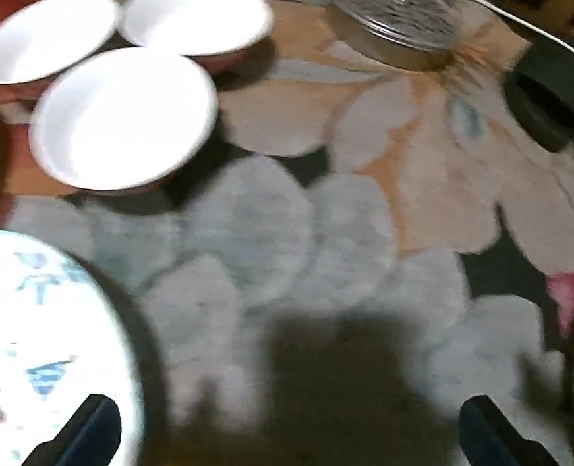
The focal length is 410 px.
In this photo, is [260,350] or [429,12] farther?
[429,12]

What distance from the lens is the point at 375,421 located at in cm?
20.9

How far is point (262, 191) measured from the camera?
264 millimetres

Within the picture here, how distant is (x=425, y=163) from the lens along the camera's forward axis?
30.2 cm

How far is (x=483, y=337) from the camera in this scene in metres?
0.244

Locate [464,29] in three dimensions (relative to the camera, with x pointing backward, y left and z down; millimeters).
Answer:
(-424, -214, -258)

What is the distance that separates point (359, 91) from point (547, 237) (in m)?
0.203

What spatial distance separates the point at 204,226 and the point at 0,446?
0.594 ft

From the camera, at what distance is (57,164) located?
0.206 m

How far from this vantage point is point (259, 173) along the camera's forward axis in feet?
0.885

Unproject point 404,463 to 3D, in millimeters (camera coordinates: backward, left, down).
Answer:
(-200, -69, 131)

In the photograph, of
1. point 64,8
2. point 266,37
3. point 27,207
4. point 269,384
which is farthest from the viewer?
point 266,37

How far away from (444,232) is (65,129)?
26.5 centimetres

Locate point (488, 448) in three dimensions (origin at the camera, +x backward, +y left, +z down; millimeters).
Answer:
(-79, -49, 51)

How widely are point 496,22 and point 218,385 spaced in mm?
567

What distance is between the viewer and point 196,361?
20.9cm

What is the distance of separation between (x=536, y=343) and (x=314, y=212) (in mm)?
189

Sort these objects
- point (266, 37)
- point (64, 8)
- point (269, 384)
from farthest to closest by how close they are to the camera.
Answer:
1. point (266, 37)
2. point (64, 8)
3. point (269, 384)

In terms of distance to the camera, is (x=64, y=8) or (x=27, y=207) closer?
(x=27, y=207)

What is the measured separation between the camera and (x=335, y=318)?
233 millimetres

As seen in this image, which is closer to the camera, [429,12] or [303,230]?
[303,230]

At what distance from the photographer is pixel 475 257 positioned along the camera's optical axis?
0.890 ft

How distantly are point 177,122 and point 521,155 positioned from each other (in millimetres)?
304
